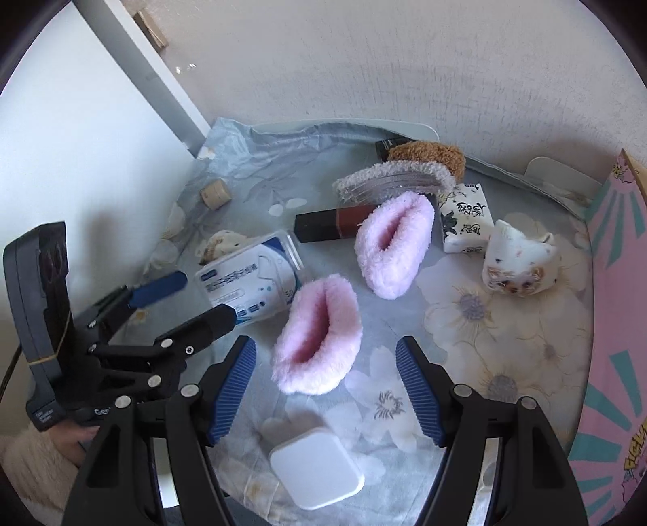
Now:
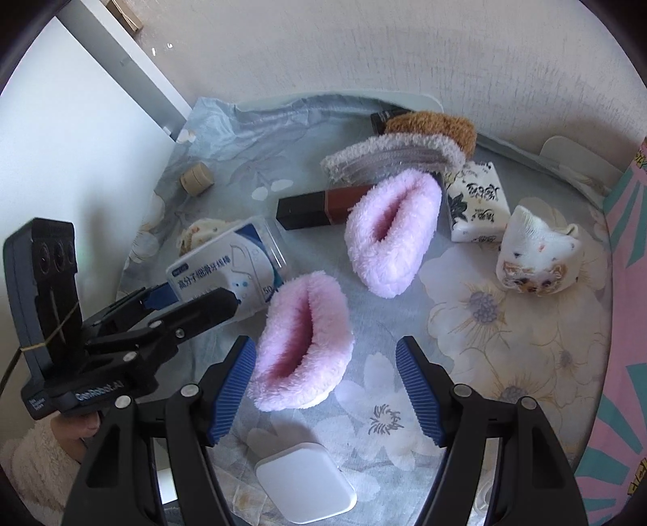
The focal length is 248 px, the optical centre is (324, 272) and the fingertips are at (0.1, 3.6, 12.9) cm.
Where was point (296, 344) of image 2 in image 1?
[315, 334]
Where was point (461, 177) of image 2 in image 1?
[452, 197]
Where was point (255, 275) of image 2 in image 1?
[279, 281]
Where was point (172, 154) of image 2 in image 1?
[194, 169]
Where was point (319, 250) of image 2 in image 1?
[330, 260]
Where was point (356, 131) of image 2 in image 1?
[362, 157]
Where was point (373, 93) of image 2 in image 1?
[378, 122]
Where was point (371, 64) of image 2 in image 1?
[377, 97]
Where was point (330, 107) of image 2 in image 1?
[339, 133]
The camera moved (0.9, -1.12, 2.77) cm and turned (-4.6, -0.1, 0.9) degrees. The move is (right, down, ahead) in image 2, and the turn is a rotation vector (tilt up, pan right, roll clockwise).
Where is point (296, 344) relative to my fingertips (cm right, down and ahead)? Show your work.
Same point in image 1: (315, 334)
Lens distortion: small
Corrected for the turn = (315, 334) rotated by (4.6, 0.1, -0.9) degrees = (316, 313)
Disparity in y = 313 - 344 = -31 px
Pixels from centre = 313 - 272 = 41 px
Depth = (focal length * move down - pixels from centre * move ahead) / disparity = (248 * (-1.12) - 41 * 2.77) / (-31) = (-277.76 - 113.57) / (-31) = -391.33 / (-31) = 12.6 cm
Right of the camera: about -1.5 cm
Down from the camera: about 3.8 cm
Offset = (right, down, depth) - fingertips = (-1.5, 3.8, 12.6) - (0.1, 3.6, 12.9) = (-1.6, 0.2, -0.3) cm
Between the fingers? yes
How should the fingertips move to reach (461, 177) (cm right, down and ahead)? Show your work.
Same point in image 1: (452, 197)
Lens distortion: too large to triangulate
Depth: about 14.4 cm
Right of the camera: about 9.5 cm
Down from the camera: about -6.7 cm
Offset = (right, down, depth) - fingertips = (9.5, -6.7, 14.4) - (0.1, 3.6, 12.9) = (9.4, -10.3, 1.5) cm
Between the fingers? no
